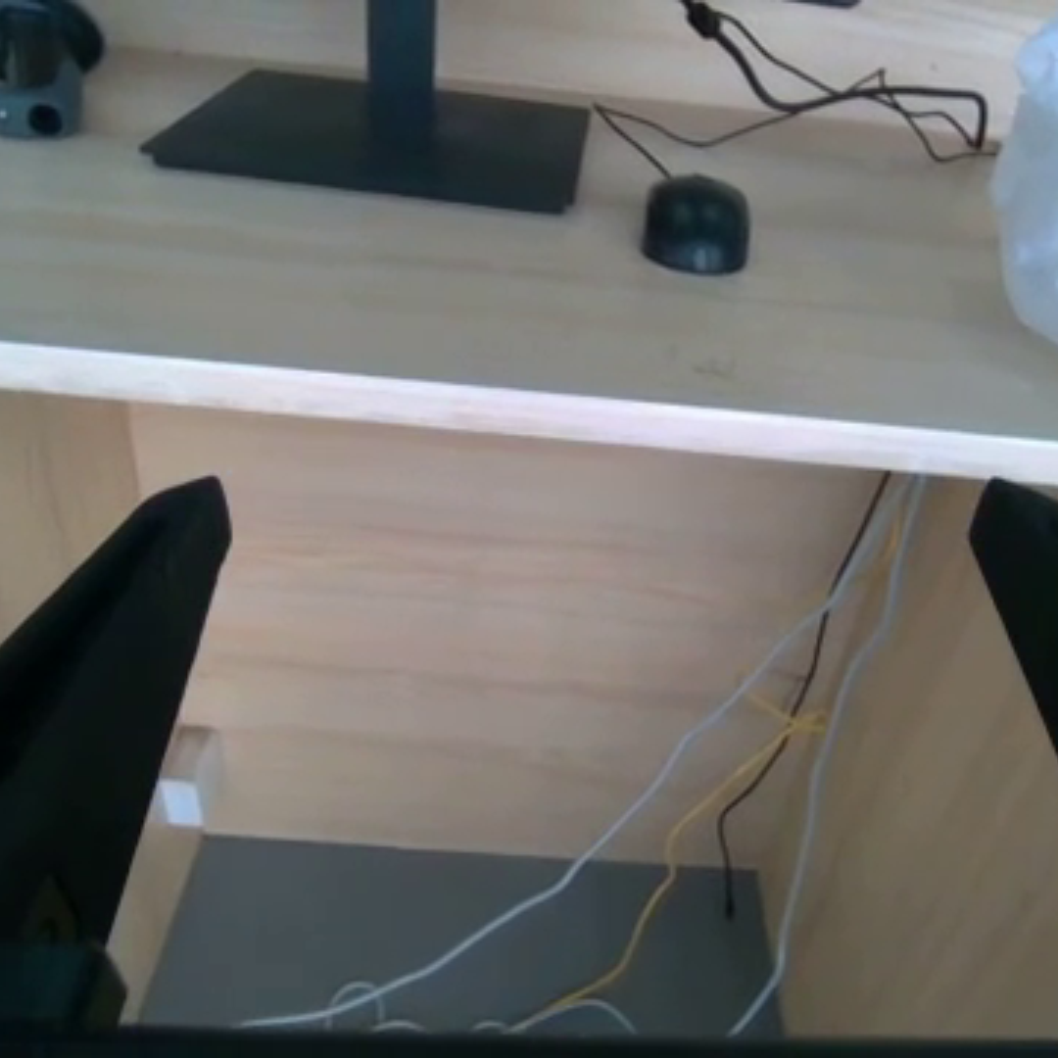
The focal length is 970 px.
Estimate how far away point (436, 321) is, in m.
0.393
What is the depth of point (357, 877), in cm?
116.8
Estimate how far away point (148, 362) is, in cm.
35.8
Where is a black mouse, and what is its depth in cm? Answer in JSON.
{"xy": [697, 224], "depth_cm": 45.3}
